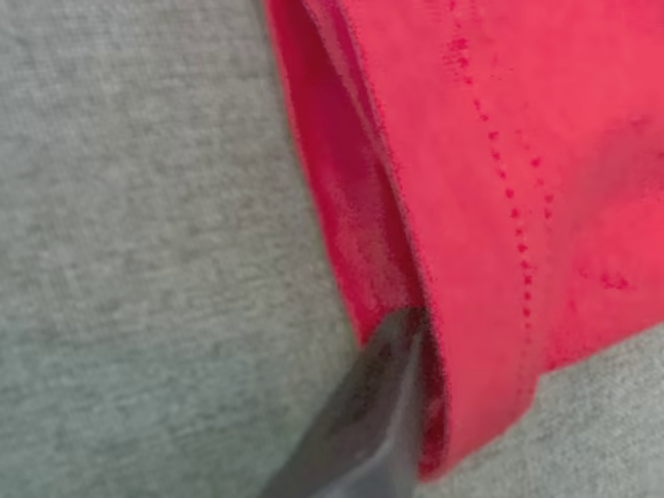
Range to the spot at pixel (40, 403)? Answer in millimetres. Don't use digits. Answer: ninety-six millimetres
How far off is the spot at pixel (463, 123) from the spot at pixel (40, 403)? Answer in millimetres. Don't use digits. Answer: fifty-nine millimetres
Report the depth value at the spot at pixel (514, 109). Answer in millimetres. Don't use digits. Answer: one hundred four millimetres
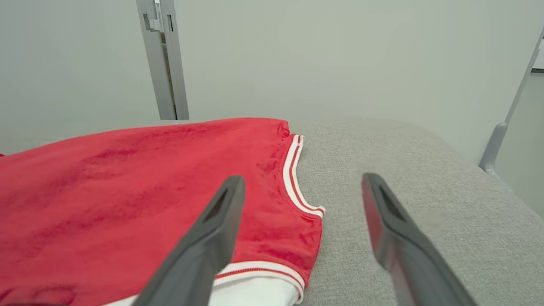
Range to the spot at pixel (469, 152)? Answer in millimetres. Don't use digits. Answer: nine hundred twelve millimetres
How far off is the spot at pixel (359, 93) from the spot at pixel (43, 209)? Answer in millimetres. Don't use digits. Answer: seven hundred thirty-one millimetres
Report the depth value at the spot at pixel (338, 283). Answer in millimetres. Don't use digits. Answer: two hundred twenty-seven millimetres
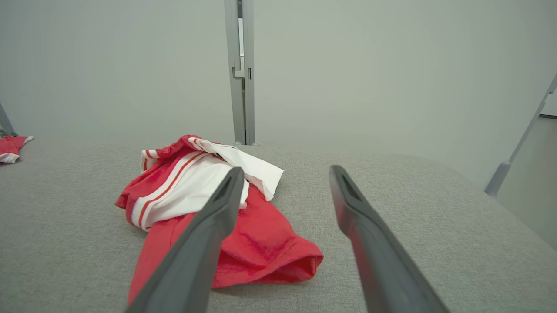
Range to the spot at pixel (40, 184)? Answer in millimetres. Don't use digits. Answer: three hundred twenty-four millimetres
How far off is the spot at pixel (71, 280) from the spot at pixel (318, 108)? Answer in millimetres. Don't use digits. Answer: six hundred eighty-eight millimetres
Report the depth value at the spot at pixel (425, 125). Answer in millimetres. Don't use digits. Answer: seven hundred twenty-three millimetres
